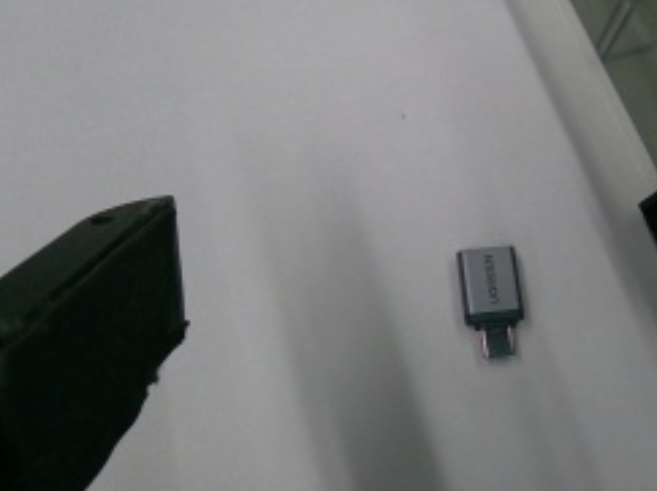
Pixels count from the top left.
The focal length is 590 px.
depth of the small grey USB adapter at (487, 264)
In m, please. 0.147 meters from the camera.
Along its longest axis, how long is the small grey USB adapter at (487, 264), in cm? I'd say 2.6 centimeters.
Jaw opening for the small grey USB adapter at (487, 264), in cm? Just about 1.3 centimeters.
